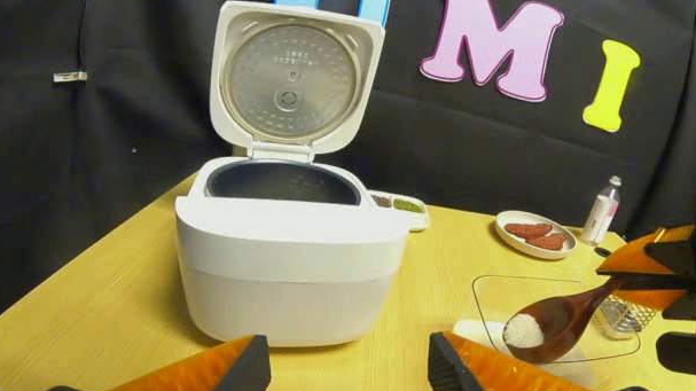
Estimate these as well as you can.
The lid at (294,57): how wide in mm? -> About 233 mm, judging by the image.
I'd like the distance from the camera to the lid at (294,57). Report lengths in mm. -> 493 mm.
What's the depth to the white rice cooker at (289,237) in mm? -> About 300 mm from the camera.
